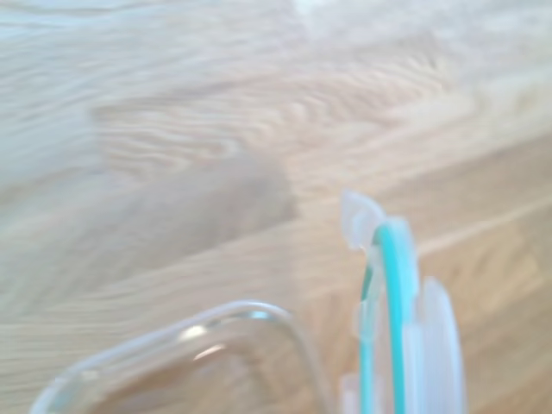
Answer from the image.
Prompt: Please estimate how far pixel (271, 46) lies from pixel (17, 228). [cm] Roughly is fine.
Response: 19 centimeters

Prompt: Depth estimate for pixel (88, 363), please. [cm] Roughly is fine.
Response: 27 centimeters

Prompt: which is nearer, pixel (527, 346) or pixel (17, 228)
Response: pixel (17, 228)

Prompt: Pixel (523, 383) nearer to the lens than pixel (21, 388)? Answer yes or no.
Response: no

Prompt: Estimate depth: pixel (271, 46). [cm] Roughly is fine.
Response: 35 centimeters

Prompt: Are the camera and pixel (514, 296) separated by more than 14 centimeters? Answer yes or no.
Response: yes

